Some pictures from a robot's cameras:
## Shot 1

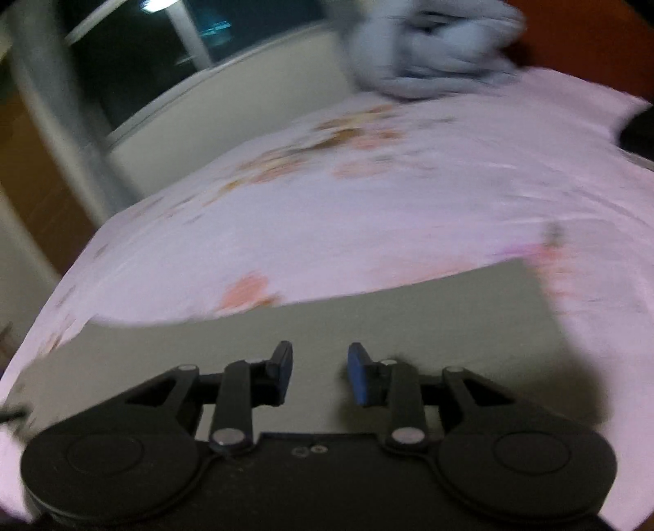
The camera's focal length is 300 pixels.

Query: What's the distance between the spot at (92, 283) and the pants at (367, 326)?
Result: 79.0 centimeters
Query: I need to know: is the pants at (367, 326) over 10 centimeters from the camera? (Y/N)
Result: Y
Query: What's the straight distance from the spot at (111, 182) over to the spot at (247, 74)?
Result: 106.9 centimeters
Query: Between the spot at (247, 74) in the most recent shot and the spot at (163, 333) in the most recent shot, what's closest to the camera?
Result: the spot at (163, 333) in the most recent shot
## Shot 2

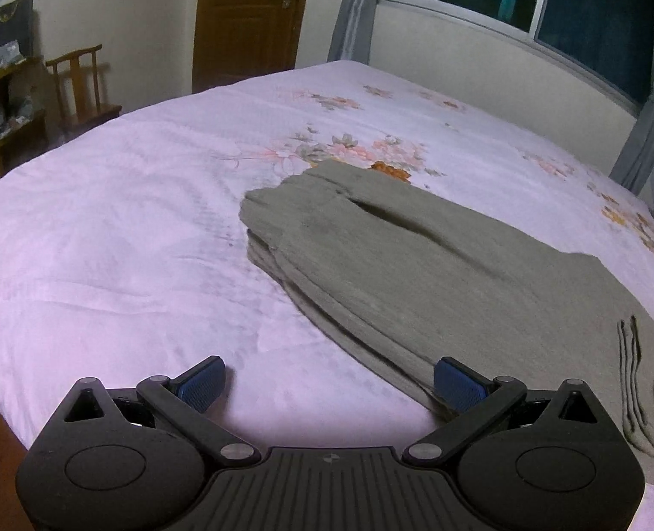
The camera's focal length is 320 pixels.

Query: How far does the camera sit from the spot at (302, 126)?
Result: 44.6 centimeters
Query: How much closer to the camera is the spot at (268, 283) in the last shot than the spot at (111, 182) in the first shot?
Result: 128.8 centimeters
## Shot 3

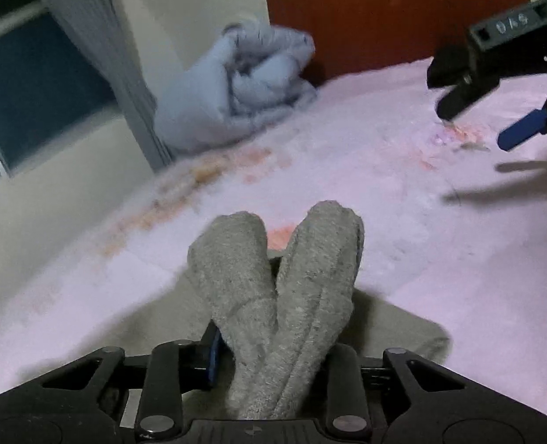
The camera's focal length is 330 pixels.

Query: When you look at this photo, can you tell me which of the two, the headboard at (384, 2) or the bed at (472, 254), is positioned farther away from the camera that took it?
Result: the headboard
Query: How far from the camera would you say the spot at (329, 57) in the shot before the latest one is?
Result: 144.4 centimeters
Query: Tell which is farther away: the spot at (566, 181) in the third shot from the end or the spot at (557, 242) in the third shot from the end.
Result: the spot at (566, 181) in the third shot from the end
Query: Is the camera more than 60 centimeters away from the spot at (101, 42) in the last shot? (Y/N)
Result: Y
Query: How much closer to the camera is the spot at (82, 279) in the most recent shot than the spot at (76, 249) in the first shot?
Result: 114.5 centimeters
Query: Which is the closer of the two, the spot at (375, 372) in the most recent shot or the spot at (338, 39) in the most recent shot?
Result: the spot at (375, 372) in the most recent shot
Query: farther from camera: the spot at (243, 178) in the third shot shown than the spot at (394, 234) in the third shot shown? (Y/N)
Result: Y
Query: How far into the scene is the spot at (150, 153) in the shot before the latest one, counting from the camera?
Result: 31.8 centimeters
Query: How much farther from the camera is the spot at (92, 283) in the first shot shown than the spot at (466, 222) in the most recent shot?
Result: 40.0 centimeters
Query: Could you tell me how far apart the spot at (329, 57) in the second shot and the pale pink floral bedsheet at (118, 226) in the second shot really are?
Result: 164.5 centimeters
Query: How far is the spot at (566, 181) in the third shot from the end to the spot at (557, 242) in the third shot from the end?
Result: 12.1 centimeters
